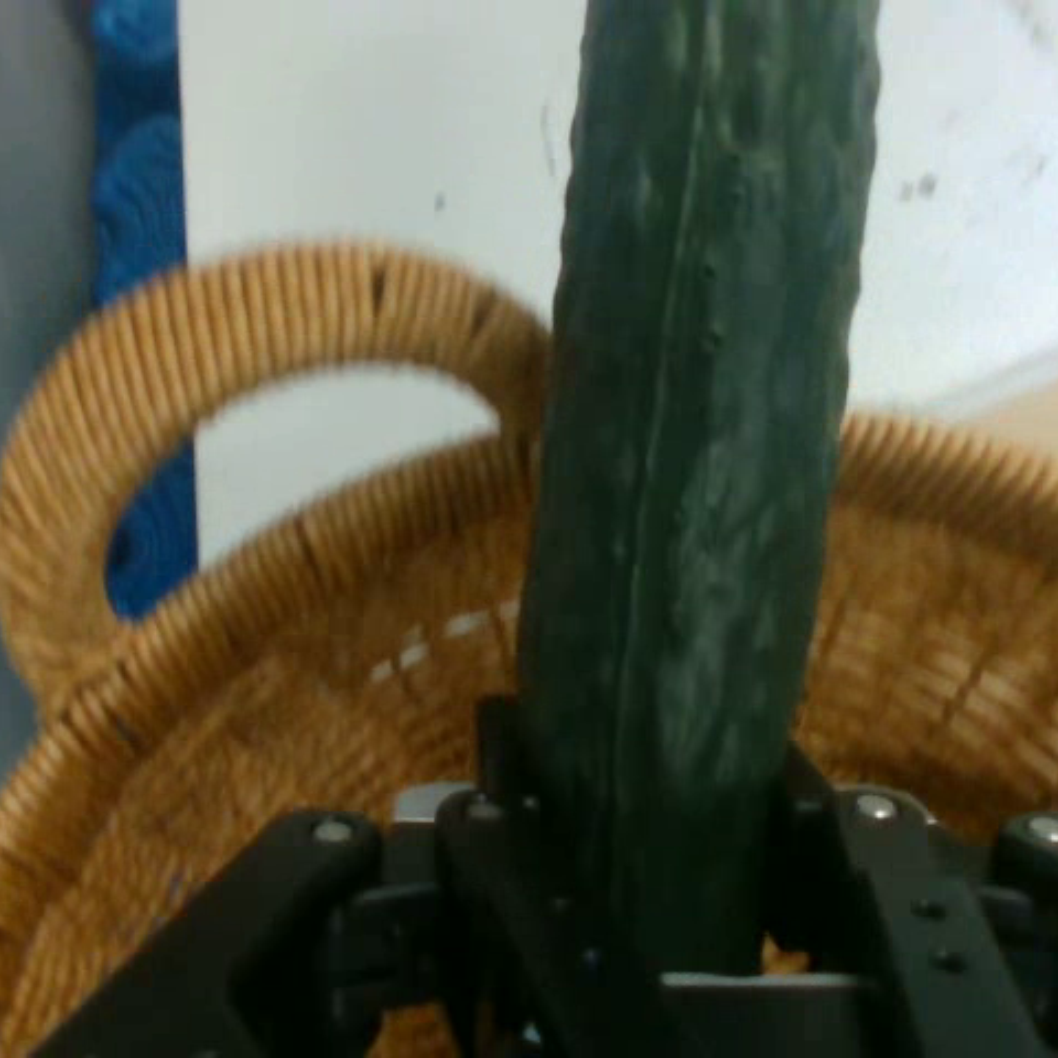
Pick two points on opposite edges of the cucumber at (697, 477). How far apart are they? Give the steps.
True size ≈ 3.0 cm
Edges: (544, 461), (829, 491)
Apparent size = √((829 − 544)² + (491 − 461)²) = 287 px
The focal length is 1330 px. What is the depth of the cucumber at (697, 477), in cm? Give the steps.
Distance = focal length × true size ÷ apparent size = 1330 × 3.0 ÷ 287 = 13.9 cm
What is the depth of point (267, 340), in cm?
19.7
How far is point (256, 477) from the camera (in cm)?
35.3
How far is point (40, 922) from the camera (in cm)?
23.4
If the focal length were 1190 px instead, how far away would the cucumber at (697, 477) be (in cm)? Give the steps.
Distance = focal length × true size ÷ apparent size = 1190 × 3.0 ÷ 287 = 12.4 cm
